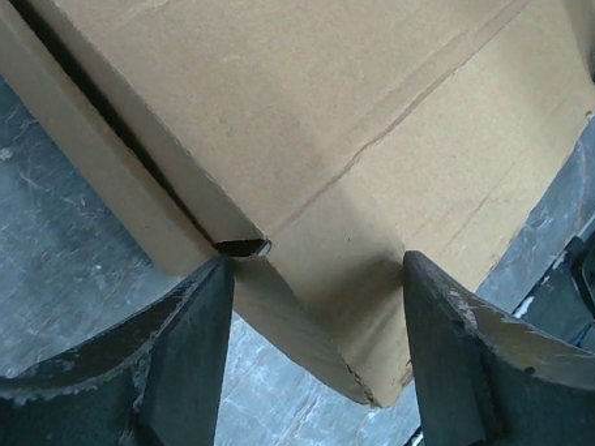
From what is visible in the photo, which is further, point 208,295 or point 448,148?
point 448,148

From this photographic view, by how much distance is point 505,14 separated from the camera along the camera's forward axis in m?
0.18

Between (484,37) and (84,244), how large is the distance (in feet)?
0.57

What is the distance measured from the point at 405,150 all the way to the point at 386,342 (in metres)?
0.06

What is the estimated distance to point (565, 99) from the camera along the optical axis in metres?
0.20

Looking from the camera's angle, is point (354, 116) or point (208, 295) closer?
point (208, 295)

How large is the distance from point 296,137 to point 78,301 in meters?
0.13

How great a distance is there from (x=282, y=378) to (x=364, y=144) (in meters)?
0.15

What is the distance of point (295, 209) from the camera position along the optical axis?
127 mm

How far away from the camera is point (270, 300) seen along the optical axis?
14.4 cm

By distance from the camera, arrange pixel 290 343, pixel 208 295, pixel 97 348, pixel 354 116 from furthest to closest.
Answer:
1. pixel 290 343
2. pixel 354 116
3. pixel 208 295
4. pixel 97 348

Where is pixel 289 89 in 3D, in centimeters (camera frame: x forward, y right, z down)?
(13.5, -0.2, -3.6)

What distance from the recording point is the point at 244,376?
0.802 ft

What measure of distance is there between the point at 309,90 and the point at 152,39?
42 millimetres

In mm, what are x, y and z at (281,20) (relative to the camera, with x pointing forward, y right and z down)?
(141, -5, -57)

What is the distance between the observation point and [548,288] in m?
0.37

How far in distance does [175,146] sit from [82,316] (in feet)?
0.39

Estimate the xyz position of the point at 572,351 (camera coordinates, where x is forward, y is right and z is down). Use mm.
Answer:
(78, 43, 20)

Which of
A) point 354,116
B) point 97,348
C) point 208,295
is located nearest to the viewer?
point 97,348

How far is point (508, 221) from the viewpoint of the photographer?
174mm

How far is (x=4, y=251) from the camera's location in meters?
0.20

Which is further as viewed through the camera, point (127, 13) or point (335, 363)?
point (335, 363)

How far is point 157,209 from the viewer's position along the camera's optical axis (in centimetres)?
14.7
